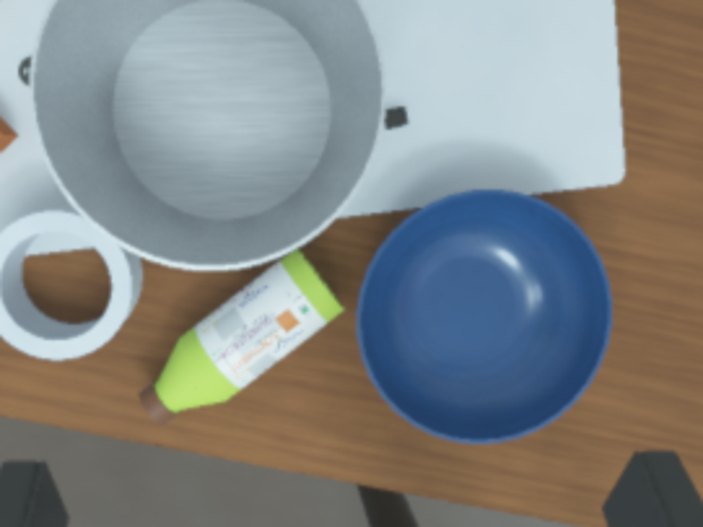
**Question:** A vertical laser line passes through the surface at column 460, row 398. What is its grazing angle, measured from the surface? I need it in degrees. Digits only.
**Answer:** 47

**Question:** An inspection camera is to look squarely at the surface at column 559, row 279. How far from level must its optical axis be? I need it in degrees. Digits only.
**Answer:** 47

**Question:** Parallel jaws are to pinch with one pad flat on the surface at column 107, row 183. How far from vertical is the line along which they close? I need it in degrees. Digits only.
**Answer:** 85

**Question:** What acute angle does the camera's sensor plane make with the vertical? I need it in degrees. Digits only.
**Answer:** 79

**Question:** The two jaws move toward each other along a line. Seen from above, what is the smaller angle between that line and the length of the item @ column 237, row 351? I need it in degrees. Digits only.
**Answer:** 37

